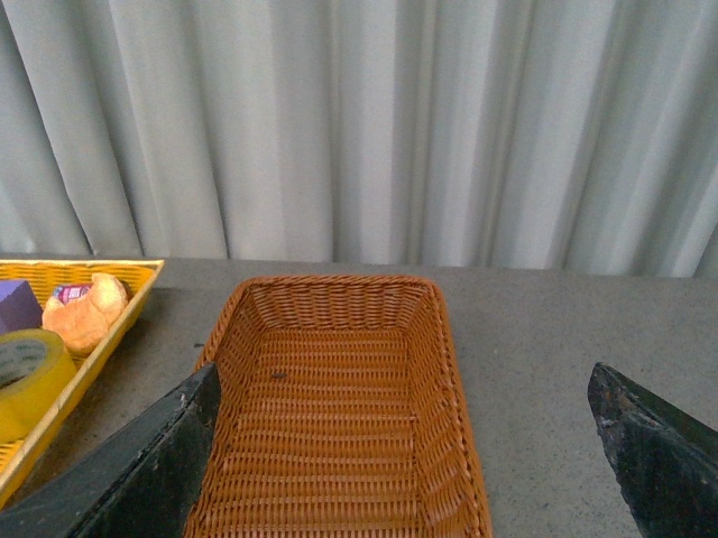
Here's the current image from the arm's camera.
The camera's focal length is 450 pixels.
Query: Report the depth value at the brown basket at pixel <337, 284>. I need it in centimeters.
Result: 53.5cm
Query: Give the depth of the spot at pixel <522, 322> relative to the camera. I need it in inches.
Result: 22.8in
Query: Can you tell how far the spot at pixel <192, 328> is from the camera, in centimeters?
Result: 56.8cm
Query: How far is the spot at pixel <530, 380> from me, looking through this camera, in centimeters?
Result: 48.7cm
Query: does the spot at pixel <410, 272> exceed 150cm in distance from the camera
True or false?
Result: false
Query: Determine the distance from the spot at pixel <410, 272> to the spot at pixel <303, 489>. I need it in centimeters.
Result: 40.4cm
